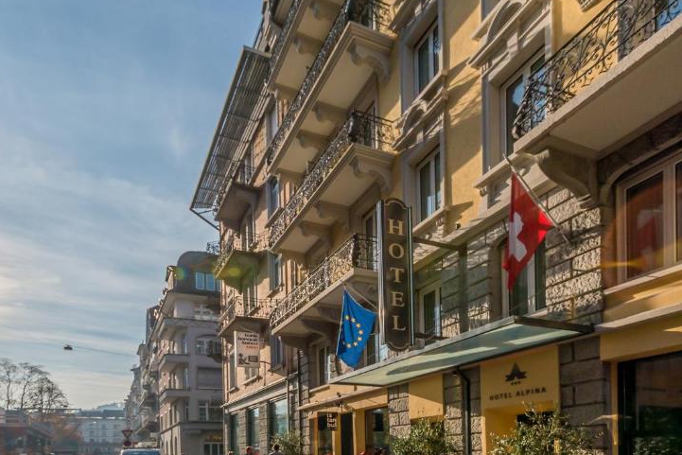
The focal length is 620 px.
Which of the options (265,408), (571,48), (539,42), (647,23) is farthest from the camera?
(265,408)

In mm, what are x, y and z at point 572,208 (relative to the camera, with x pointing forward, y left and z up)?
(9943, -3689, 302)

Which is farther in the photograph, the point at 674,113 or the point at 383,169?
the point at 383,169

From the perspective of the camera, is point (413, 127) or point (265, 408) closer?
point (413, 127)

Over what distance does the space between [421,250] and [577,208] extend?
5.09m

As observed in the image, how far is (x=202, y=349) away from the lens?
5576 centimetres

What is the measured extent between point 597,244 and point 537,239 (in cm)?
85

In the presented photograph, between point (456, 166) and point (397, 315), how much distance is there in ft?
11.2

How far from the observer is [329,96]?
61.8 feet

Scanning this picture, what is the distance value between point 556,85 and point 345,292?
7913 millimetres

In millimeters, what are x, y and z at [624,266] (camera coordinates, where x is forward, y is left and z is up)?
(9077, -4119, -563)

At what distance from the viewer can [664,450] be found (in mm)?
8210

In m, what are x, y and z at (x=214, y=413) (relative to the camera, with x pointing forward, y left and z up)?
(53.40, 10.90, -16.00)

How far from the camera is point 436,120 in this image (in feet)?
46.5

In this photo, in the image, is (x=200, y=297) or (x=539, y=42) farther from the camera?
(x=200, y=297)

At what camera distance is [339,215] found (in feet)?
61.6

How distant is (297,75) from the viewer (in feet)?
74.0

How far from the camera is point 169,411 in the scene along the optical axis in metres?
60.7

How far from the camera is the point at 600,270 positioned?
923 centimetres

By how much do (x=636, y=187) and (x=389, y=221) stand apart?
515 centimetres

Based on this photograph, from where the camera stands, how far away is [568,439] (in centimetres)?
882

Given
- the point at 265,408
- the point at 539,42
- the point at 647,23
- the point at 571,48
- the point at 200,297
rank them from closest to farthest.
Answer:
the point at 647,23
the point at 571,48
the point at 539,42
the point at 265,408
the point at 200,297

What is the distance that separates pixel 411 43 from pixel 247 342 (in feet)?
50.0
